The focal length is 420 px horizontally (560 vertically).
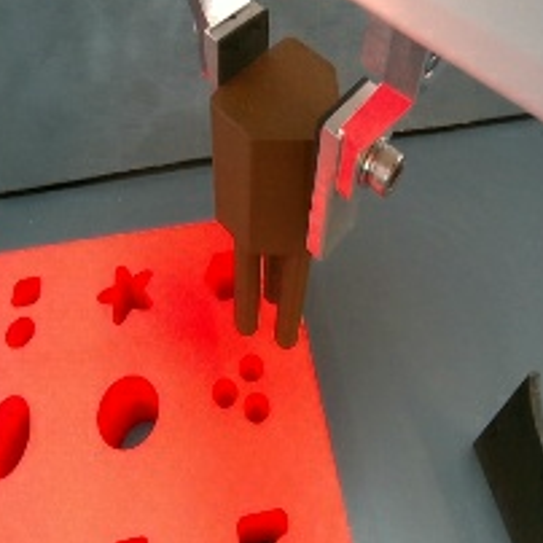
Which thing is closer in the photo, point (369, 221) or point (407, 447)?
point (407, 447)

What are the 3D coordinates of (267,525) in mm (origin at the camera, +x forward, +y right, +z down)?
(226, -2, 102)

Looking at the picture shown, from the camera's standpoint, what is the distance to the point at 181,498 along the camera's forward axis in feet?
0.714

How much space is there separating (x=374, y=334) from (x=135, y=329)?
0.179 metres

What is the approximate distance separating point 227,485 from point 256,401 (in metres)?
0.042

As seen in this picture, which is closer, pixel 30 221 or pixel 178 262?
pixel 178 262

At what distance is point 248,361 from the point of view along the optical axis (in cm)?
26.3

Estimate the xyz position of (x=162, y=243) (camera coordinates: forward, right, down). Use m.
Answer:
(0.299, -0.078, -0.015)

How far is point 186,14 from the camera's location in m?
0.386

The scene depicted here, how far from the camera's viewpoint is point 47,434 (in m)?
0.230

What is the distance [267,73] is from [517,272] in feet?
1.031

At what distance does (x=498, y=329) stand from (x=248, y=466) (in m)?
0.224

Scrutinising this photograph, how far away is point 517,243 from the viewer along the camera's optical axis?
1.249ft

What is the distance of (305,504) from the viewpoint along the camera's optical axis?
0.220 metres

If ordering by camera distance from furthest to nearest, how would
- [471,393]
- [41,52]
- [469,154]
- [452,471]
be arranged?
[469,154] > [41,52] > [471,393] > [452,471]

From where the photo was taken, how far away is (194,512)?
215mm

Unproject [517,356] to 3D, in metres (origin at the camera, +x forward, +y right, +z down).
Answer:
(0.325, 0.186, 0.048)

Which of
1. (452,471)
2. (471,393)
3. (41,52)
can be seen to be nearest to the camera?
(452,471)

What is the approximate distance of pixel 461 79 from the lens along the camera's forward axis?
0.433 meters

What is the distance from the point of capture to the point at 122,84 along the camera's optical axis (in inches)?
15.13

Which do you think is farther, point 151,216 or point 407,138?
point 407,138

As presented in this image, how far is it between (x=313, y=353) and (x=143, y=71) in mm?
249

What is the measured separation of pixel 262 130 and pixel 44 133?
336mm
